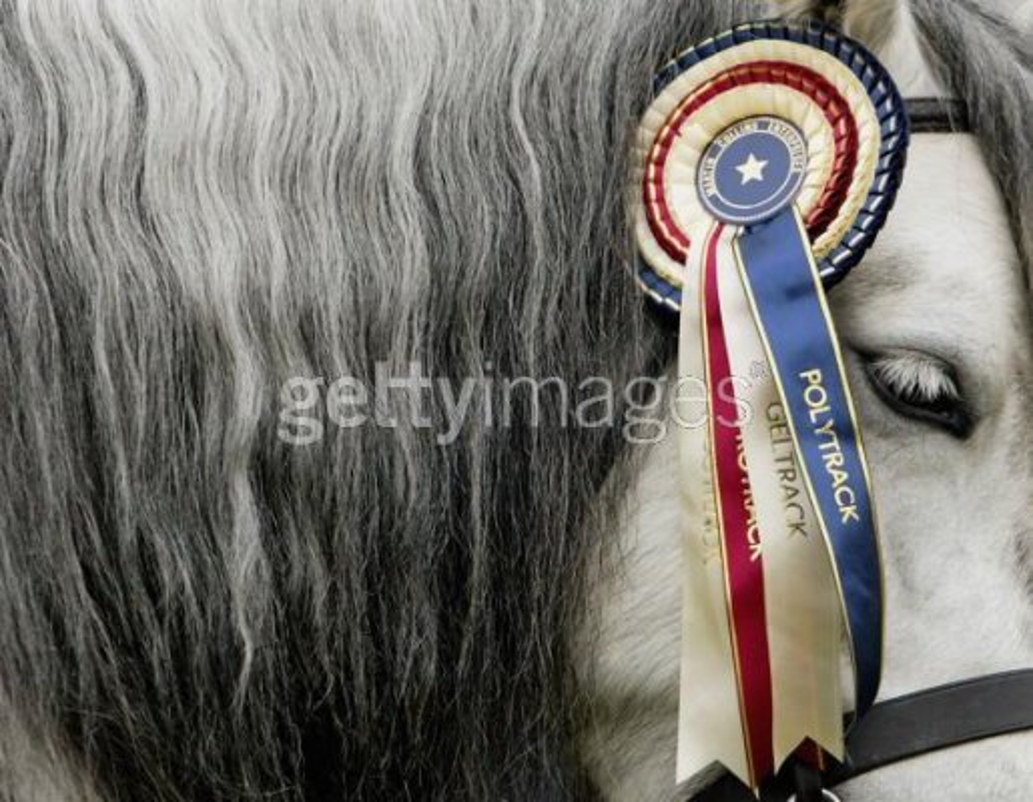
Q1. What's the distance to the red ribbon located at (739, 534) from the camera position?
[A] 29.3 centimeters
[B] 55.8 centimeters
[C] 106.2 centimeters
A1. [C]

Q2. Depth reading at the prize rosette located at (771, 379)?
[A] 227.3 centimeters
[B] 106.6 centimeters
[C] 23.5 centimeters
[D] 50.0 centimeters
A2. [B]

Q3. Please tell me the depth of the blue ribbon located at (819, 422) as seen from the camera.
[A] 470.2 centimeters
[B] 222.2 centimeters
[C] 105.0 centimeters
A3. [C]

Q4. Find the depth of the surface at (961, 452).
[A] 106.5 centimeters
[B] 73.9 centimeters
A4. [A]

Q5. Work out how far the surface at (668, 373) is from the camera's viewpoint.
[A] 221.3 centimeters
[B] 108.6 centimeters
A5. [B]

